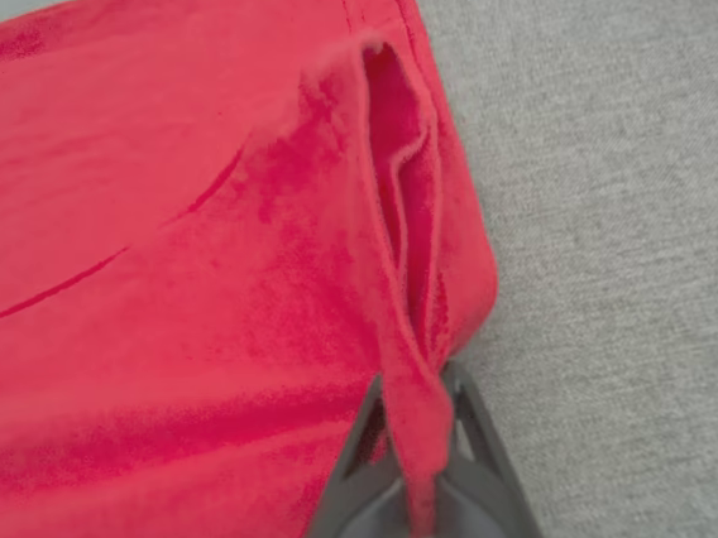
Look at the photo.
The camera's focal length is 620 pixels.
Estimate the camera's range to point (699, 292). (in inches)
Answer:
5.1 inches.
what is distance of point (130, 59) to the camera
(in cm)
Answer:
22.5 centimetres.
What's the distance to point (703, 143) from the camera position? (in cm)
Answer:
15.2 centimetres.
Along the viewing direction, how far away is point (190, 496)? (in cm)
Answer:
12.0 centimetres.
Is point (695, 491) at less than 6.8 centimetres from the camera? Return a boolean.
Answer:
False
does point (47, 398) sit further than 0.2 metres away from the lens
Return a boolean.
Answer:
False
